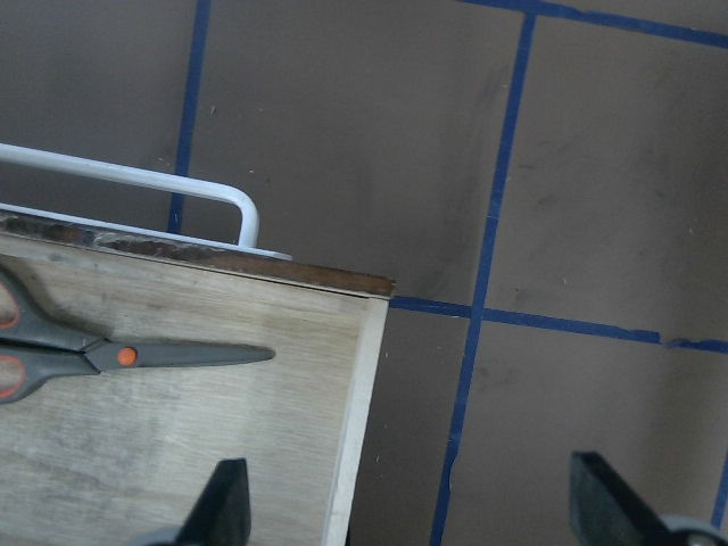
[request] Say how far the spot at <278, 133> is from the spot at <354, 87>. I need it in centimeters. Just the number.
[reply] 6.8
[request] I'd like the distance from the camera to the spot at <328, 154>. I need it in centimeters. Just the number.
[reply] 40.5
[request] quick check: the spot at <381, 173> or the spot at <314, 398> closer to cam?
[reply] spot at <314, 398>
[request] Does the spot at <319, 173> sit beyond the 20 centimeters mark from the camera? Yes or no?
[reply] yes
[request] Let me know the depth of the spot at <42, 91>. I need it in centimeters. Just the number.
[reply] 39.2
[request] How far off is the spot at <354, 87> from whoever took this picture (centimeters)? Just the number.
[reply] 40.1
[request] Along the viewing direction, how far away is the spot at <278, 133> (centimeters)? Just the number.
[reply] 40.2
